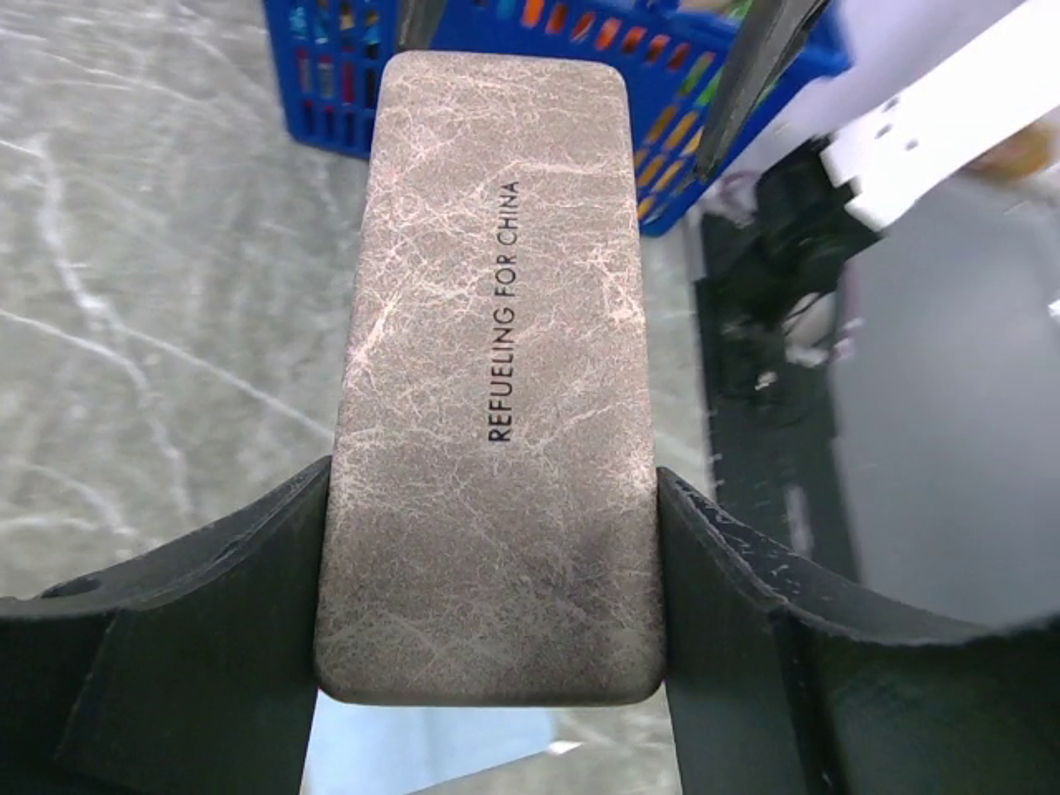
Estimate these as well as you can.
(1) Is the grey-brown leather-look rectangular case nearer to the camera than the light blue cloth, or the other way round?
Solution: the grey-brown leather-look rectangular case
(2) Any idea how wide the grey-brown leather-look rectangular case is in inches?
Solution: roughly 2.5 inches
